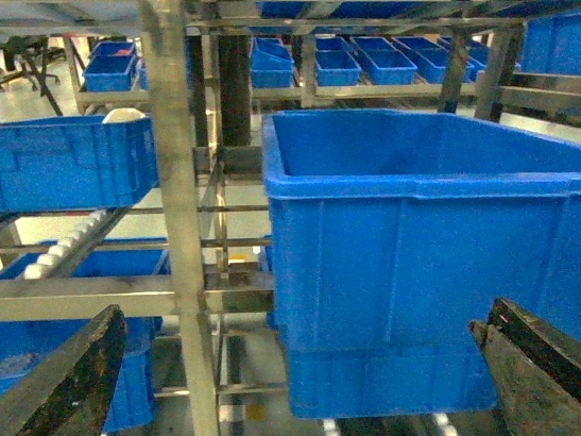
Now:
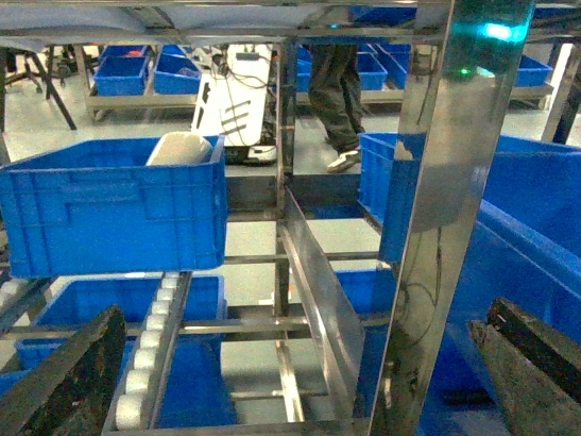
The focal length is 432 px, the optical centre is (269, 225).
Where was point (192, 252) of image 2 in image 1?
[112, 192]
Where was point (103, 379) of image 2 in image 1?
on the gripper
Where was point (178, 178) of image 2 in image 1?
[98, 133]
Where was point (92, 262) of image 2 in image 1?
[36, 199]
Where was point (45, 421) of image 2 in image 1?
on the gripper
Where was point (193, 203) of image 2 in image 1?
[111, 153]
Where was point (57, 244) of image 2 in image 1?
[9, 184]
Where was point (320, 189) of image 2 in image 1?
[249, 160]
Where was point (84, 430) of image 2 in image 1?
on the gripper
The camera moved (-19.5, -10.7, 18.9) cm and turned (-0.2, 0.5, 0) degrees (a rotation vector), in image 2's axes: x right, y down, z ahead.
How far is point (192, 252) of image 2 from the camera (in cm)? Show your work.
Match in image 1: (112, 192)
Lens distortion: small
Corrected for the turn = (112, 192) rotated by (0.2, -0.5, 0) degrees = (108, 190)
Parallax in x = 108 - 192 = -84 px
Pixels from centre = 108 - 269 = -161 px
Depth = (focal length * move right - pixels from centre * move ahead) / parallax = (432 * (-19.5) - (-161) * 18.9) / (-84) = (-8424 - (-3042.9)) / (-84) = -5381.1 / (-84) = 64.1 cm
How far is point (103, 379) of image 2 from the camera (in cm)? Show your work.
Match in image 1: it moves with the camera, so can't triangulate
Estimated depth ~ 8.7 cm
